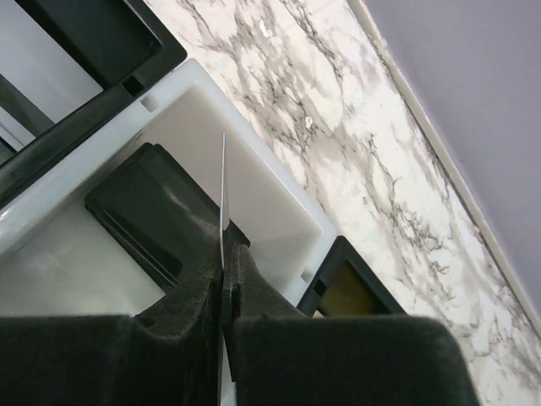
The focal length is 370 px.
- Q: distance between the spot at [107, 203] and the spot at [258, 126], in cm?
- It comes to 13.4 cm.
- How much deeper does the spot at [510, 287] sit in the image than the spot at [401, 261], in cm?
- Depth difference is 12.1 cm.
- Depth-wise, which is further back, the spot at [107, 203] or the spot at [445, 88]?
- The spot at [445, 88] is further away.
